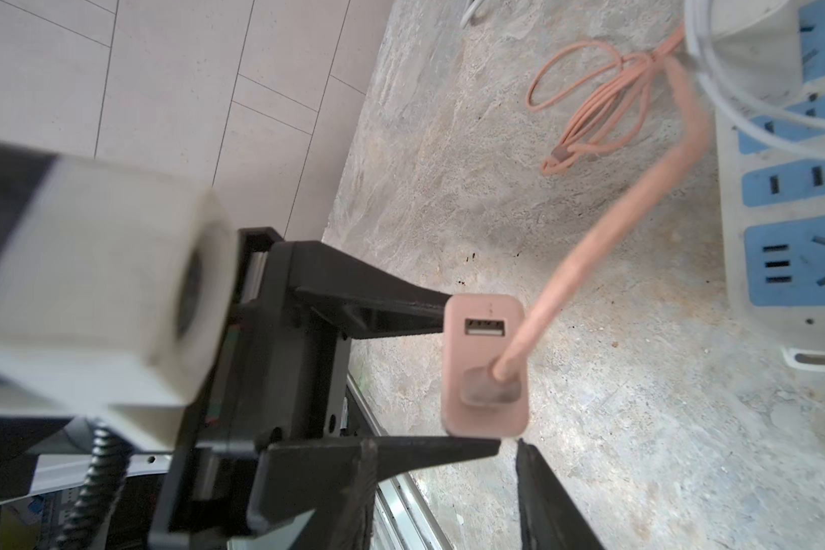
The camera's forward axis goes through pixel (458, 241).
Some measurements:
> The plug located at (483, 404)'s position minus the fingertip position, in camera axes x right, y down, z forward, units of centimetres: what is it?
(1.2, -1.6, 0.1)
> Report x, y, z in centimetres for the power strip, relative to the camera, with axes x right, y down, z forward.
(15.1, 0.5, 13.6)
